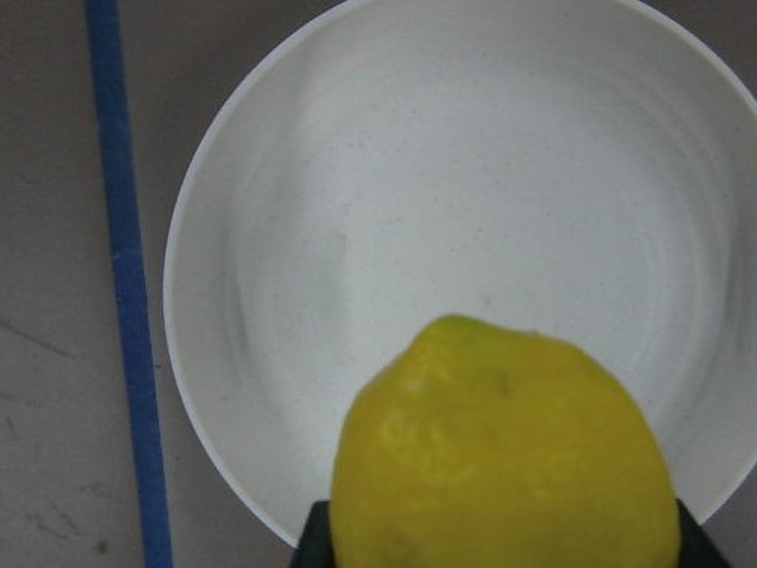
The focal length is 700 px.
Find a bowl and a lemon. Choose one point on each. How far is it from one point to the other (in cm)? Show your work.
Bowl: pixel (503, 146), depth ~ 22.8 cm
Lemon: pixel (503, 502), depth ~ 10.4 cm
Offset in the image plane ~ 7.7 cm
Depth offset = 22.8 - 10.4 = 12.4 cm
Total distance = sqrt(offset in the image plane**2 + depth offset**2) = sqrt(7.7**2 + 12.4**2) = 14.6 cm
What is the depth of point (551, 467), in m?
0.106
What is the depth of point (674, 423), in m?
0.244
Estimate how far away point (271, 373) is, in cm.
23.4
